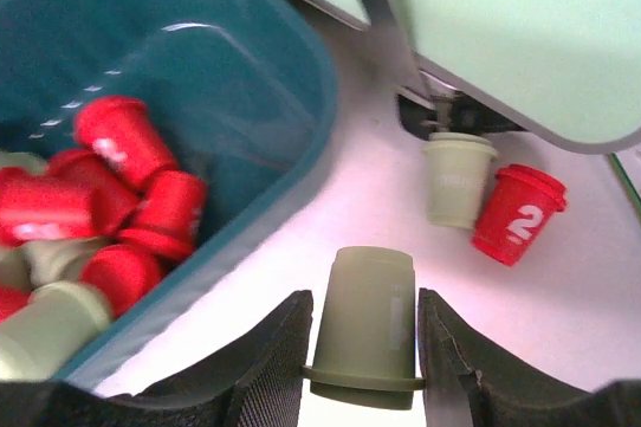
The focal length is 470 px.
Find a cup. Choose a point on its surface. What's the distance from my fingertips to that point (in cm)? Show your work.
Where the fingertips would meet: pixel (347, 305), depth ≈ 14.9 cm
Cup: pixel (363, 364), depth ≈ 12.7 cm
Ahead = object depth - fingertip depth = 12.7 - 14.9 = -2.2 cm
Right of the fingertips ≈ 0.5 cm
Down from the fingertips ≈ 1.4 cm
Distance = √(ahead² + right² + down²) = √((-2.2)² + 0.5² + 1.4²) = 2.7 cm
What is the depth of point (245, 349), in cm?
9.6
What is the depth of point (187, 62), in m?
0.261
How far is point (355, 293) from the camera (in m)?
0.138
